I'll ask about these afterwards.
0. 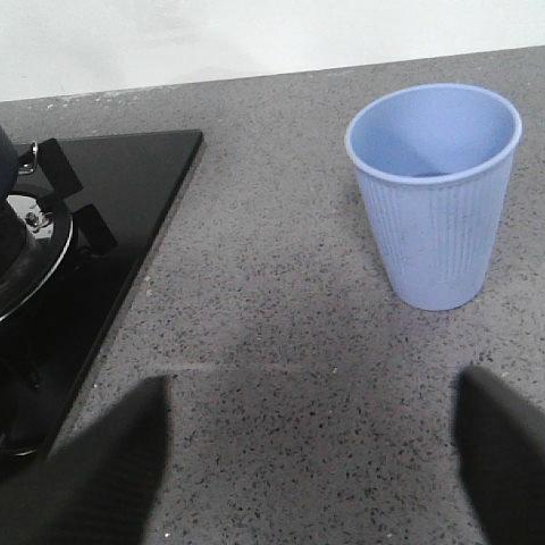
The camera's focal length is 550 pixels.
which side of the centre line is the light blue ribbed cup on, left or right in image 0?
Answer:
right
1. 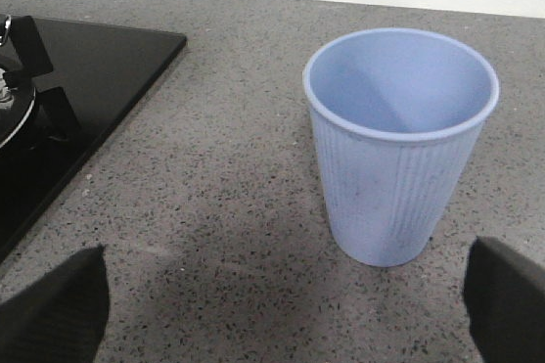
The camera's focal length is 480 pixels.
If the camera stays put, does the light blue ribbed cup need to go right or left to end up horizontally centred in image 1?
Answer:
left
